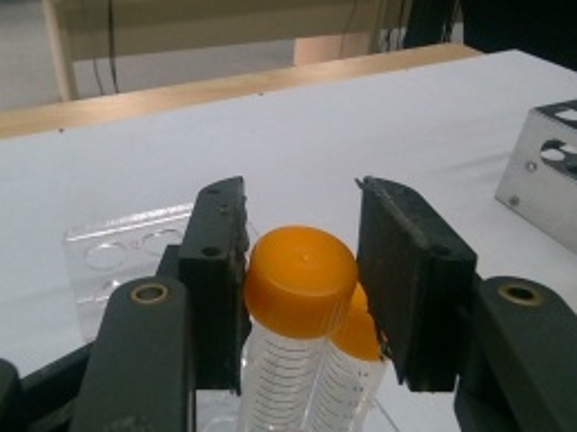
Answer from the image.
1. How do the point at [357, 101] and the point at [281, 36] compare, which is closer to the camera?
point at [357, 101]
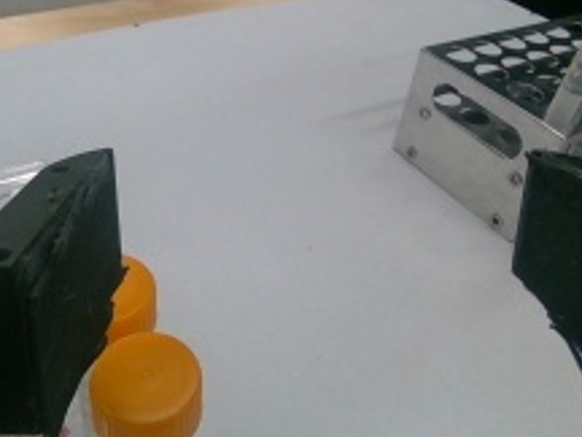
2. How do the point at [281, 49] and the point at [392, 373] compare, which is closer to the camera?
point at [392, 373]
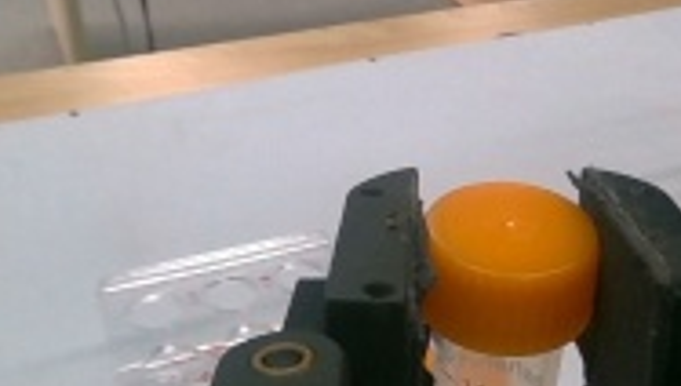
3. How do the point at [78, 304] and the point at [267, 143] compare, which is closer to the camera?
point at [78, 304]
